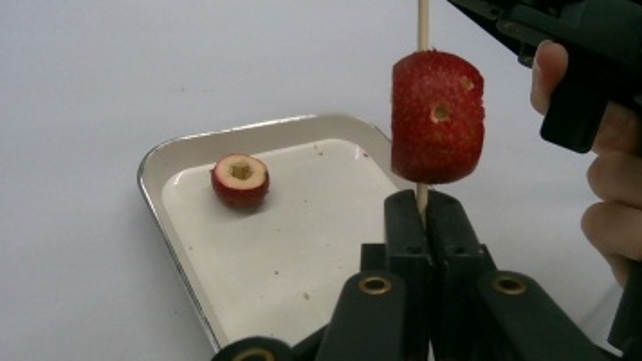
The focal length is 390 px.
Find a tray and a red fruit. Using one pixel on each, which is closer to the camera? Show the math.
Tray: at (267, 259), depth ≈ 19.7 cm
Red fruit: at (439, 82), depth ≈ 8.3 cm
Compare the depths: 8.3 < 19.7
Closer to the camera: red fruit
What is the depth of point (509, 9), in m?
0.124
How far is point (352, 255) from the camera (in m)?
0.215
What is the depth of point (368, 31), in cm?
42.5
